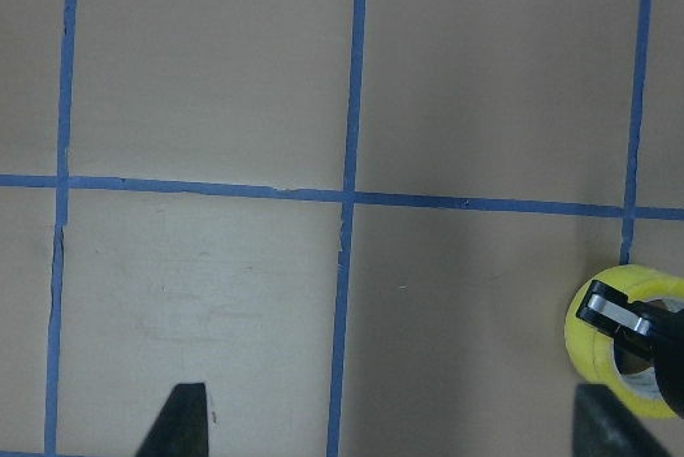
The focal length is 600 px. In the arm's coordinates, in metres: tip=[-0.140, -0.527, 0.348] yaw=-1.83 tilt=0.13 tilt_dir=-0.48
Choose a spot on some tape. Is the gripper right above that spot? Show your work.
Tape: pixel (591, 352)
Going straight down, the gripper lands at: (345, 257)
Offset right in the image ≈ 0.187 m
Offset up in the image ≈ -0.073 m
Image right, in the arm's axes = (cos(yaw), sin(yaw)) = (cos(-1.83), sin(-1.83)) = (-0.256, -0.967)
Image up, in the arm's axes = (-sin(yaw), cos(yaw)) = (0.967, -0.256)
Move = offset right · image right + offset up · image up = 0.187 · (-0.256, -0.967) + (-0.073) · (0.967, -0.256) = (-0.118, -0.162) m
Goal = tip + move = (-0.140, -0.527) + (-0.118, -0.162) = (-0.258, -0.689) m
Length of the move = √((-0.118)² + (-0.162)²) = 0.200 m
Lined up (within 0.02 m)? 0.200 ≥ 0.02, so no
